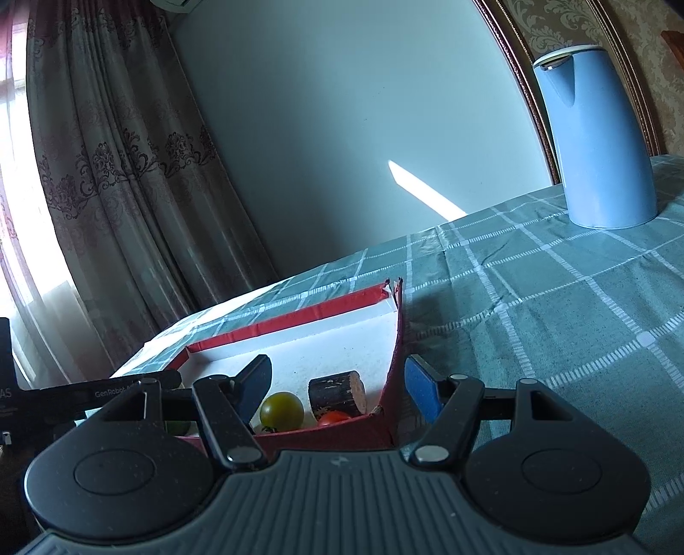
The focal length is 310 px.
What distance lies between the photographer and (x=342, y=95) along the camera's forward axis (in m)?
0.98

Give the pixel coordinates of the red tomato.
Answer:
(334, 417)

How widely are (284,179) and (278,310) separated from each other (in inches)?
33.87

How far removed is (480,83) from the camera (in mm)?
753

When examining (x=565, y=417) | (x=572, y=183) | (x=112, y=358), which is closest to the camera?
(x=565, y=417)

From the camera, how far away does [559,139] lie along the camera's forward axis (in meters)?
0.30

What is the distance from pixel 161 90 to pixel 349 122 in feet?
2.79

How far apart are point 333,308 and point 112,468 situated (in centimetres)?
31.2

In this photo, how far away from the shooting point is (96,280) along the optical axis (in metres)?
0.83

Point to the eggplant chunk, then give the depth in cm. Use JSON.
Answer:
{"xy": [338, 395], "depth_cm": 20.1}

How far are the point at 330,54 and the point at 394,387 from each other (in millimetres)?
1140

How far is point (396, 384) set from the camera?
20.3 centimetres

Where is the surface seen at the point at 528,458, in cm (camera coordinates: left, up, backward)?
(-3.8, -3.5, -4.9)

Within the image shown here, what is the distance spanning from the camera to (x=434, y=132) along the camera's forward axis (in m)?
0.90

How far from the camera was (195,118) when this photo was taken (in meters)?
1.21

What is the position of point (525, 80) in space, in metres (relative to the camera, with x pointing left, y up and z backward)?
(-0.501, 0.550, -0.619)

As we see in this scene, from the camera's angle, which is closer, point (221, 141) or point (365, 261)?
point (365, 261)

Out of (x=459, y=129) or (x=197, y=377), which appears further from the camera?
(x=459, y=129)

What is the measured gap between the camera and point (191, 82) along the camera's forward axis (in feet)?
3.86

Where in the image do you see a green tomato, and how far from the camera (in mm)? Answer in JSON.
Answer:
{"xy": [282, 410], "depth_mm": 214}
